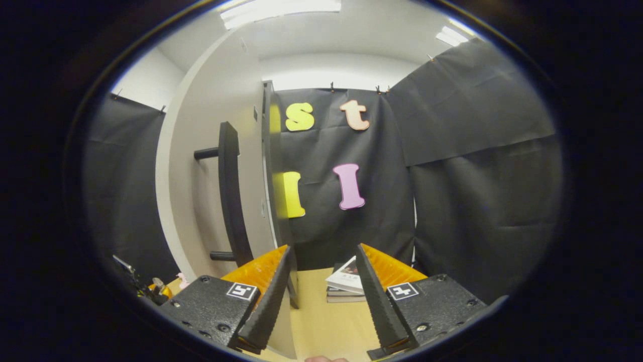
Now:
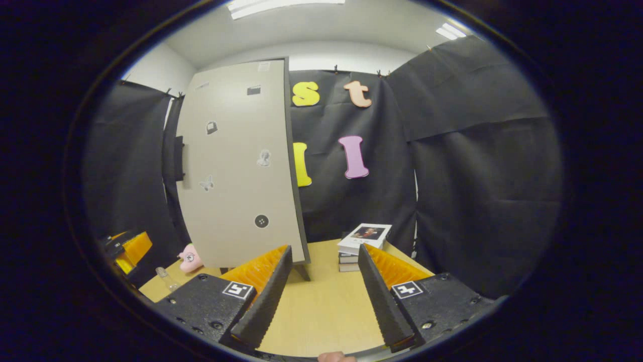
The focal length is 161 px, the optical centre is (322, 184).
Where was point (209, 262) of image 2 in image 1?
hidden
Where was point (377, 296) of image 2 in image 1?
on the gripper
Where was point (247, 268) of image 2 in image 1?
on the gripper
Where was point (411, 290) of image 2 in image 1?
on the gripper
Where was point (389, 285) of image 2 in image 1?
on the gripper
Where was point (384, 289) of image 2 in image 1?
on the gripper
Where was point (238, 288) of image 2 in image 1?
on the gripper
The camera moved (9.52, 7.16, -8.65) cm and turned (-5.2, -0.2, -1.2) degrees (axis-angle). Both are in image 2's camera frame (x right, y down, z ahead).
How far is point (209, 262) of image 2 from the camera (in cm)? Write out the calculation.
In image 1: hidden, so can't triangulate
Depth by eye ≈ 34.9 cm
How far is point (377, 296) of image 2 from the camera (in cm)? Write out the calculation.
In image 1: it moves with the camera, so can't triangulate
Depth by eye ≈ 7.6 cm
